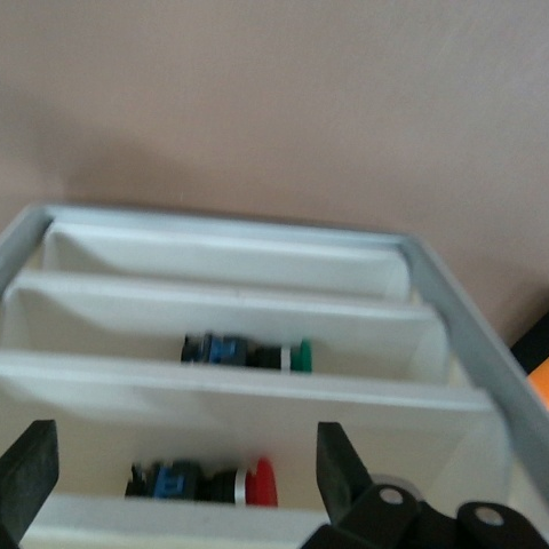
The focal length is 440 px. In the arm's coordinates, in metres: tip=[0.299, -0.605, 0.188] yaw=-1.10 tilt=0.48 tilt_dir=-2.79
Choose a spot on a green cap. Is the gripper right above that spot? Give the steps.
Green cap: pixel (246, 351)
Going straight down, the gripper lands at: (187, 446)
Gap right in the picture ≈ 0.023 m
Gap up in the picture ≈ -0.040 m, after correcting for the viewing angle (in raw pixels, the point is above the landing spot)
Picture right, in the arm's axes = (cos(yaw), sin(yaw)) = (cos(-1.10), sin(-1.10)) = (0.454, -0.891)
Picture up, in the arm's axes = (-sin(yaw), cos(yaw)) = (0.891, 0.454)
Move = gap right × picture right + gap up × picture up = 0.023 × (0.454, -0.891) + (-0.040) × (0.891, 0.454) = (-0.025, -0.039) m
New position = tip + move = (0.299, -0.605) + (-0.025, -0.039) = (0.274, -0.644) m
Length of the move = √((-0.025)² + (-0.039)²) = 0.046 m
Lined up (within 0.02 m)? 0.046 ≥ 0.02, so no
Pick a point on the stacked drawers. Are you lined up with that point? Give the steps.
Stacked drawers: pixel (222, 396)
Going straight down, the gripper lands at: (187, 446)
Gap right in the picture ≈ 0.012 m
Gap up in the picture ≈ -0.012 m, after correcting for the viewing angle (in raw pixels, the point is above the landing spot)
Picture right, in the arm's axes = (cos(yaw), sin(yaw)) = (cos(-1.10), sin(-1.10)) = (0.454, -0.891)
Picture up, in the arm's axes = (-sin(yaw), cos(yaw)) = (0.891, 0.454)
Move = gap right × picture right + gap up × picture up = 0.012 × (0.454, -0.891) + (-0.012) × (0.891, 0.454) = (-0.005, -0.016) m
New position = tip + move = (0.299, -0.605) + (-0.005, -0.016) = (0.294, -0.621) m
Length of the move = √((-0.005)² + (-0.016)²) = 0.017 m
Lined up (within 0.02 m)? 0.017 < 0.02, so yes
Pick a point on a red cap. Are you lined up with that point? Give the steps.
Red cap: pixel (263, 484)
Going straight down, the gripper lands at: (187, 446)
Gap right in the picture ≈ 0.032 m
Gap up in the picture ≈ -0.069 m
Picture right, in the arm's axes = (cos(yaw), sin(yaw)) = (cos(-1.10), sin(-1.10)) = (0.454, -0.891)
Picture up, in the arm's axes = (-sin(yaw), cos(yaw)) = (0.891, 0.454)
Move = gap right × picture right + gap up × picture up = 0.032 × (0.454, -0.891) + (-0.069) × (0.891, 0.454) = (-0.047, -0.060) m
New position = tip + move = (0.299, -0.605) + (-0.047, -0.060) = (0.252, -0.665) m
Length of the move = √((-0.047)² + (-0.060)²) = 0.076 m
Lined up (within 0.02 m)? 0.076 ≥ 0.02, so no
